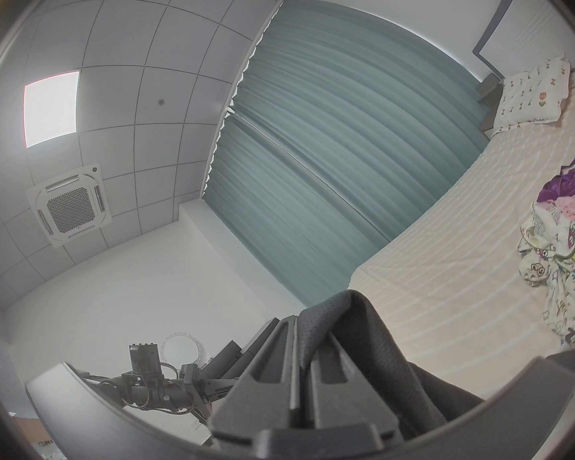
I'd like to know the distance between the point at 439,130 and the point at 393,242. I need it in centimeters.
Around 102 centimeters.
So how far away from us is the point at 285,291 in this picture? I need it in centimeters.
I'd say 253 centimeters.
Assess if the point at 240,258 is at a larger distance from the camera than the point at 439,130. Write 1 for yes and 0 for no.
1
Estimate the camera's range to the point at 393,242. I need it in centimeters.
117 centimeters from the camera.
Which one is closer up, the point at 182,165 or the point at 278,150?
The point at 278,150 sits closer.
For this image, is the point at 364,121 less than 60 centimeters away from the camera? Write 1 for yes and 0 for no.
0
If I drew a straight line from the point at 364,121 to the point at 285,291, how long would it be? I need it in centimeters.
I'd say 238 centimeters.
